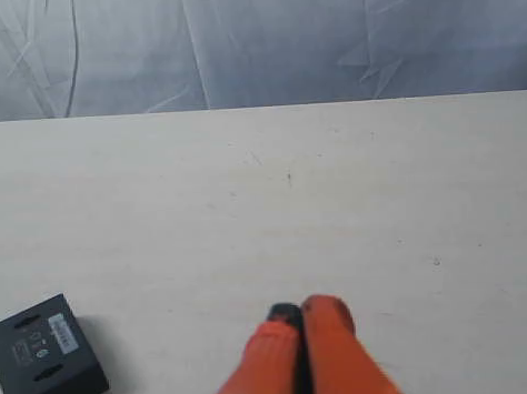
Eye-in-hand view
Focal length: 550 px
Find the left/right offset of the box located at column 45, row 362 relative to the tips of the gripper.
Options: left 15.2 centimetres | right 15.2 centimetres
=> left 15.2 centimetres
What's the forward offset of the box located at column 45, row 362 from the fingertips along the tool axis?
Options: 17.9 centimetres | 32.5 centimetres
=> 17.9 centimetres
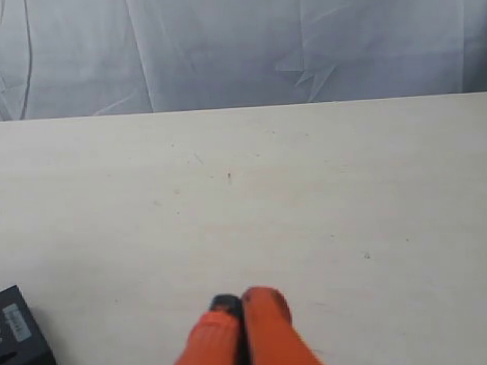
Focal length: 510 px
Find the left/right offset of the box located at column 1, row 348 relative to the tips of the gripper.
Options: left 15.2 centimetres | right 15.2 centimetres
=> left 15.2 centimetres
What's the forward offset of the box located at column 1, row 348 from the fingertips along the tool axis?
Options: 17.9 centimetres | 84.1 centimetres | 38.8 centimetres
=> 17.9 centimetres
